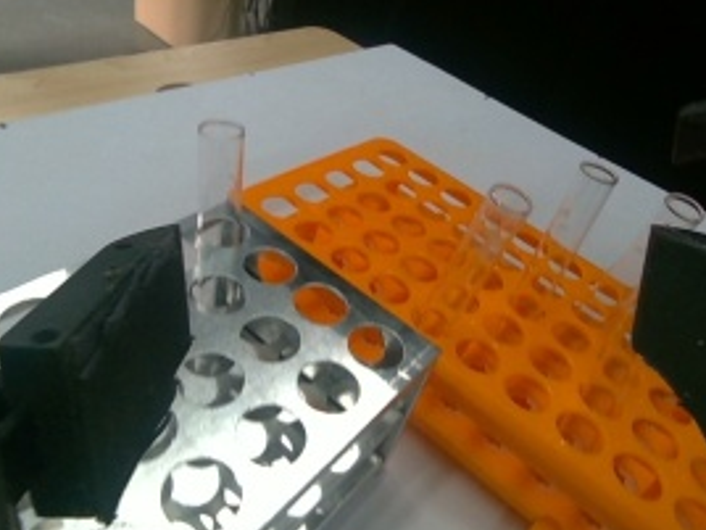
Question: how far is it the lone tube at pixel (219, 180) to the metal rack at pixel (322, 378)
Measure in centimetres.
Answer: 7.4 cm

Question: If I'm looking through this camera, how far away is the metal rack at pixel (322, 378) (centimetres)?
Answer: 17.1 cm

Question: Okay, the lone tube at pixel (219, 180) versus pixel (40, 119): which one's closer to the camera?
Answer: The lone tube at pixel (219, 180)

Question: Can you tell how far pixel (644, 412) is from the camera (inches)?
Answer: 8.7 in

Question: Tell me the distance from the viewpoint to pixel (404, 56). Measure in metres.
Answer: 0.586 m

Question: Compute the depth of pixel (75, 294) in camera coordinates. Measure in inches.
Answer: 2.9 in

